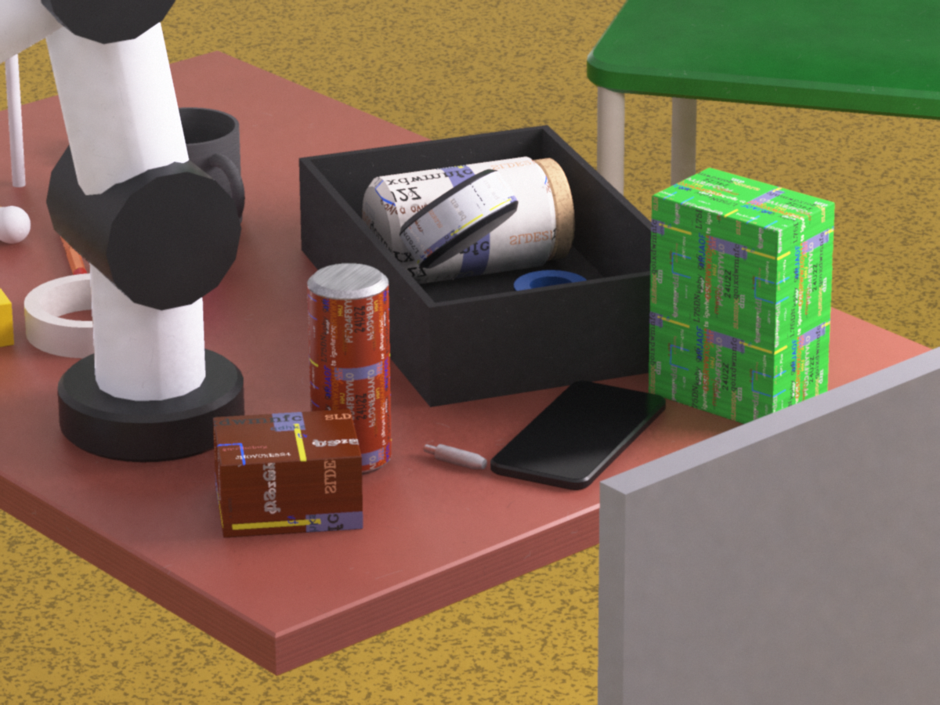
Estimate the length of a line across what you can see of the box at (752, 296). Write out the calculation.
Real size ≈ 12.3 cm
Edge pixels: (650, 293), (830, 300)
Apparent size = √((830 − 650)² + (300 − 293)²) = 180 px
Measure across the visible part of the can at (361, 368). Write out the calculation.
Real size ≈ 5.3 cm
Edge pixels: (309, 370), (390, 368)
Apparent size = √((390 − 309)² + (370 − 368)²) = 81 px
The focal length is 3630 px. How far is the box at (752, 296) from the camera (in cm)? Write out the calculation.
Depth = focal length × real size ÷ apparent size = 3630 × 12.3 ÷ 180 = 248.1 cm
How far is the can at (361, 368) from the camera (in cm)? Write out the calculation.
Depth = focal length × real size ÷ apparent size = 3630 × 5.3 ÷ 81 = 237.5 cm
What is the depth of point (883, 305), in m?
4.280
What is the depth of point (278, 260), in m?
2.746
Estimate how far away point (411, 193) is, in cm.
265.2
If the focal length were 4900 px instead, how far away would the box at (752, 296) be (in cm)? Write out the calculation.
Depth = focal length × real size ÷ apparent size = 4900 × 12.3 ÷ 180 = 334.8 cm
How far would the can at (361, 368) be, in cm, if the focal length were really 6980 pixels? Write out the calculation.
Depth = focal length × real size ÷ apparent size = 6980 × 5.3 ÷ 81 = 456.7 cm
